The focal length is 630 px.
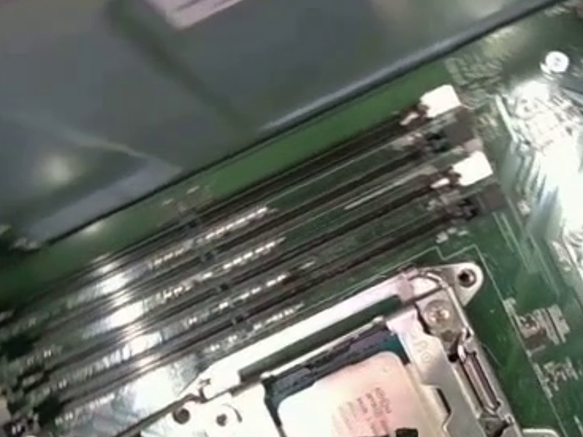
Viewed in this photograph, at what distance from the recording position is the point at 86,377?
19.2cm

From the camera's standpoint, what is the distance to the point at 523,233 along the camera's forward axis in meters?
0.183

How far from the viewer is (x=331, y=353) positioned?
0.603ft

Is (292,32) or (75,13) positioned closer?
(75,13)

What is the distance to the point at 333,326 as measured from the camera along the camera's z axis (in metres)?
0.185

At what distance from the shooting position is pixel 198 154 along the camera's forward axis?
0.174 meters

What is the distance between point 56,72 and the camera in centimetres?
8.6

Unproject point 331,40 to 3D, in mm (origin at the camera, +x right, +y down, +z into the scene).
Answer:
(8, -36, 127)

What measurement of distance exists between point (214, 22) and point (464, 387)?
132 mm

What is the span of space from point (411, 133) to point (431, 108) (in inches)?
0.53

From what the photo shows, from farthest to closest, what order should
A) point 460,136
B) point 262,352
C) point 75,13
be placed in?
point 262,352, point 460,136, point 75,13

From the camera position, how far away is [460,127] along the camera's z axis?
0.547 feet

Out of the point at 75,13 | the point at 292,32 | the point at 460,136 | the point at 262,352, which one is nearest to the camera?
the point at 75,13

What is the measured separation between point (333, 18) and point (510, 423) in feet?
0.427

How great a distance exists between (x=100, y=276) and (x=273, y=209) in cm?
5.4

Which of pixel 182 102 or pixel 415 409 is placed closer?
pixel 182 102

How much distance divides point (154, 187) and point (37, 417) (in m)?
0.074

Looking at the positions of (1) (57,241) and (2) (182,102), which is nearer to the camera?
(2) (182,102)

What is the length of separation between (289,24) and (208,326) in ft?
0.354

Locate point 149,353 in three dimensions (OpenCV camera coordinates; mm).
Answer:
(-41, 40, 190)

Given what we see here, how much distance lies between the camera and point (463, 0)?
141mm

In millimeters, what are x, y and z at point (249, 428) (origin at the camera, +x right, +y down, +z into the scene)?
(-12, 60, 183)

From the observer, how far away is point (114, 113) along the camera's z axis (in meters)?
0.113
